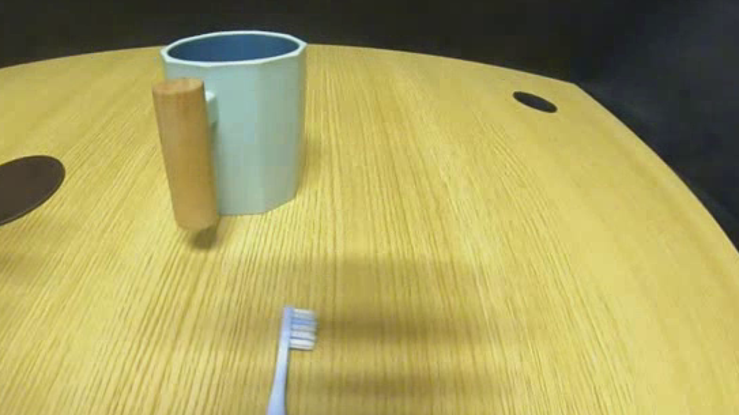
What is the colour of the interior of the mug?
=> Dark blue
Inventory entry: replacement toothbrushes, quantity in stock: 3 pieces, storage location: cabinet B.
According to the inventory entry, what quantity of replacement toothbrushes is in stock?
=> 3 pieces
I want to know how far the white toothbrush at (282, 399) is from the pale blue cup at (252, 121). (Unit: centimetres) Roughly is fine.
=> 13
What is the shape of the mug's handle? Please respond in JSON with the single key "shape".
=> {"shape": "cylinder"}
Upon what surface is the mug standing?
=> A light wooden tabletop
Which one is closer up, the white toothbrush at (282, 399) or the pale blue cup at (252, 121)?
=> white toothbrush
